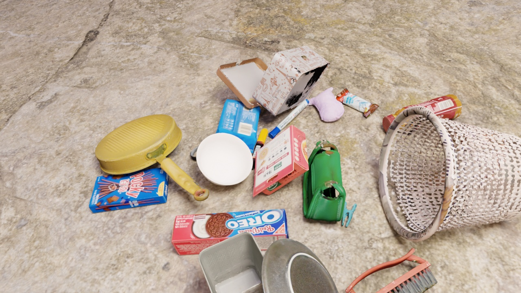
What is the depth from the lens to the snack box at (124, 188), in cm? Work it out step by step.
Edges: (91, 196), (168, 184)
Real span parallel to the image plane ~ 16.7 cm
Span in pixels = sqrt((168 - 91)**2 + (196 - 184)**2) = 78 px
Focal length ~ 370 px
Depth = focal length * real span / span in pixels = 370 * 16.7 / 78 = 79.2 cm
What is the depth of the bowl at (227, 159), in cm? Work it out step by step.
Edges: (196, 159), (252, 159)
Real span parallel to the image plane ~ 11.9 cm
Span in pixels = 252 - 196 = 56 px
Depth = focal length * real span / span in pixels = 370 * 11.9 / 56 = 78.6 cm
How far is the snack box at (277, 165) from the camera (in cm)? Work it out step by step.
Edges: (294, 126), (253, 196)
Real span parallel to the image plane ~ 16.5 cm
Span in pixels = sqrt((294 - 253)**2 + (196 - 126)**2) = 81 px
Depth = focal length * real span / span in pixels = 370 * 16.5 / 81 = 75.4 cm
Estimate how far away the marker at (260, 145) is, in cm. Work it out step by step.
Edges: (267, 128), (252, 167)
Real span parallel to the image plane ~ 9.6 cm
Span in pixels = sqrt((267 - 252)**2 + (167 - 128)**2) = 42 px
Depth = focal length * real span / span in pixels = 370 * 9.6 / 42 = 84.6 cm
